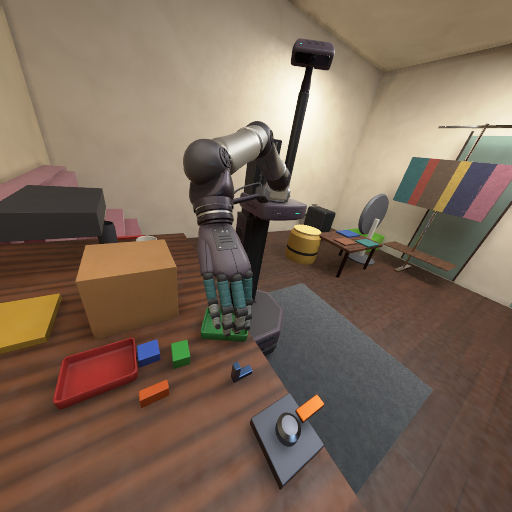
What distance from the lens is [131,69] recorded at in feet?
6.014

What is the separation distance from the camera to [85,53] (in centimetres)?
165.5

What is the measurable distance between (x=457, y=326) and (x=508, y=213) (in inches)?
67.93

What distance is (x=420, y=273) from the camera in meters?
3.059

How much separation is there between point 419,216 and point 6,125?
4.694 meters

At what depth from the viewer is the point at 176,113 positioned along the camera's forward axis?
2158 millimetres

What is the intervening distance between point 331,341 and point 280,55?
10.934 ft

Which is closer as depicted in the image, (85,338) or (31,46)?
(85,338)

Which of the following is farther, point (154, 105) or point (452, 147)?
point (452, 147)

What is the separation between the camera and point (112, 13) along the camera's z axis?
163.2 cm

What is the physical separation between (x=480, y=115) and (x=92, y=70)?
14.644 feet

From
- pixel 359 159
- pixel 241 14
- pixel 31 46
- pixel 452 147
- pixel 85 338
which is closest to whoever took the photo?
pixel 85 338

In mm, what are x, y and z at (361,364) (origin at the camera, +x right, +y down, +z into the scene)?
(771, 793, 1413)

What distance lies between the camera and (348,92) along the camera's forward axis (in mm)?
3184

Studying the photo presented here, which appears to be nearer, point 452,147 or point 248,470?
point 248,470

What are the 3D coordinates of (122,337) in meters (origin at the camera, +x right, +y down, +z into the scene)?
(-0.346, 0.211, 0.502)

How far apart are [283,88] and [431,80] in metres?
2.268

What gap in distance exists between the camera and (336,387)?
1236mm

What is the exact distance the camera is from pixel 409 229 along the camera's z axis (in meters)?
3.327

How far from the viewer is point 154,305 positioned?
526mm

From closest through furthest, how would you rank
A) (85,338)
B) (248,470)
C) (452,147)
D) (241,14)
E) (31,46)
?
1. (248,470)
2. (85,338)
3. (31,46)
4. (241,14)
5. (452,147)

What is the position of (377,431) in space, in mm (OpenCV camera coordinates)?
(664, 960, 1057)

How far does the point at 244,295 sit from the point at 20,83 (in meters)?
2.540
